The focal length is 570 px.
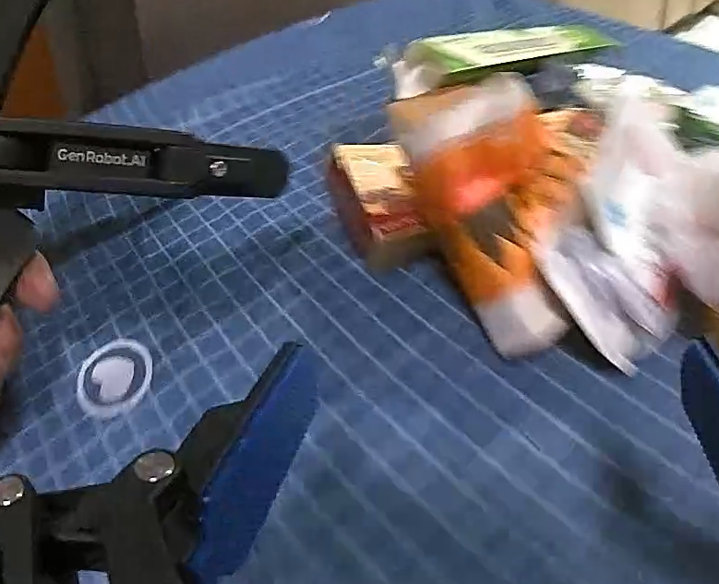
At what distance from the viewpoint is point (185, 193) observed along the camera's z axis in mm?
186

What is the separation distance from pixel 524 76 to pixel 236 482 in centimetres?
29.8

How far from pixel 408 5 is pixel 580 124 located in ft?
0.989

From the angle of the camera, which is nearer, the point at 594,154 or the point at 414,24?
the point at 594,154

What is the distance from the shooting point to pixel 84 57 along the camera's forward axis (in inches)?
29.40

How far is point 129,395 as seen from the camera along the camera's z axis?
211 millimetres

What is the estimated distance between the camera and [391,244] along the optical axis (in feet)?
0.754

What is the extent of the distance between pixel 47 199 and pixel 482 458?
290 millimetres

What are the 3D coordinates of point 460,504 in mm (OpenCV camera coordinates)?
(28, 67, 167)

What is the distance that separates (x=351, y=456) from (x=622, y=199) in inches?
5.33

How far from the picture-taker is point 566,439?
0.176 meters

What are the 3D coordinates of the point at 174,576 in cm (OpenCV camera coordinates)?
(-2.6, 3.7, 6.4)

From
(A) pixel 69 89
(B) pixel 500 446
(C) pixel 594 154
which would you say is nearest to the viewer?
(B) pixel 500 446

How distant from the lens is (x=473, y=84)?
0.985ft

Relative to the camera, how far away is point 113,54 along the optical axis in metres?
0.634

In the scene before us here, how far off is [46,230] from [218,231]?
0.377ft

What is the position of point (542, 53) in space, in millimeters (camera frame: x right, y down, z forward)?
(108, -146, 312)

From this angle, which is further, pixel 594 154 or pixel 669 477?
pixel 594 154

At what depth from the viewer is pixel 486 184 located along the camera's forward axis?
188 millimetres

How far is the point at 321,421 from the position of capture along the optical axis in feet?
0.639

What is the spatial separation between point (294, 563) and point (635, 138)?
0.198m

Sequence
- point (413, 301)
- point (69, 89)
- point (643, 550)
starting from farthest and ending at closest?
point (69, 89) > point (413, 301) > point (643, 550)

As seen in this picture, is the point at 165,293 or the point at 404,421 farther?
the point at 165,293
